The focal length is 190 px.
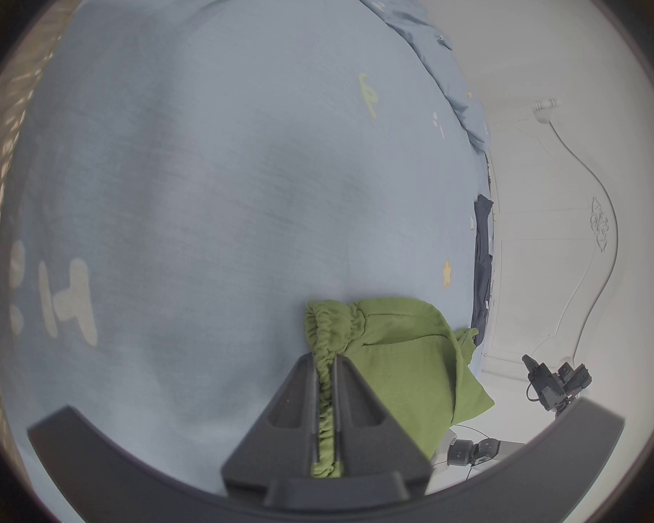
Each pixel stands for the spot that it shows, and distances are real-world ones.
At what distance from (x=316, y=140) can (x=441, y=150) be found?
0.255 metres

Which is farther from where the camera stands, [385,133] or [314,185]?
[385,133]

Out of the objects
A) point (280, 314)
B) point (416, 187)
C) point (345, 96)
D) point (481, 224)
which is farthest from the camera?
point (481, 224)

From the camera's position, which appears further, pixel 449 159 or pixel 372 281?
pixel 449 159

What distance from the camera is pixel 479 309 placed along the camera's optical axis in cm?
41.2

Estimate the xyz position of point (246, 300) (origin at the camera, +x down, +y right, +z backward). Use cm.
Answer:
(1.6, -3.3, -7.2)

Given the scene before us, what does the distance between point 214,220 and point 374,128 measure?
13.5 cm

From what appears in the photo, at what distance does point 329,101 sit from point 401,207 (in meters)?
0.097

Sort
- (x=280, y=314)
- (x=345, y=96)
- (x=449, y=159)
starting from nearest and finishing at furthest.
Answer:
(x=280, y=314) < (x=345, y=96) < (x=449, y=159)

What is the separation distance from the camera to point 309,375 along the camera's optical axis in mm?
68

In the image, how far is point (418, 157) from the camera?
17.3 cm

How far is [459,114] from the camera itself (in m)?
0.381

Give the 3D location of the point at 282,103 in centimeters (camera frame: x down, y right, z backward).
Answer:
(-8.3, -2.3, -7.8)

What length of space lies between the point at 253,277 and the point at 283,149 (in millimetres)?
62

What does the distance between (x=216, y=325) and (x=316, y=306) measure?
45 millimetres

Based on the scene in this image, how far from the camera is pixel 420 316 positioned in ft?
0.446

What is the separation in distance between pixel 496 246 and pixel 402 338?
0.925m

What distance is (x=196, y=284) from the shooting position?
60 millimetres

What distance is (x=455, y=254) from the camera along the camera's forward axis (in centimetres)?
25.4

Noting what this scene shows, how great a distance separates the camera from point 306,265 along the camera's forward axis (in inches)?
3.54

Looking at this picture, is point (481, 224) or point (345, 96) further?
point (481, 224)

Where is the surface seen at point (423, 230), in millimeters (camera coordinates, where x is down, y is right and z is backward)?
(-31, 96, -172)

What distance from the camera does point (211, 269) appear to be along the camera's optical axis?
0.063m
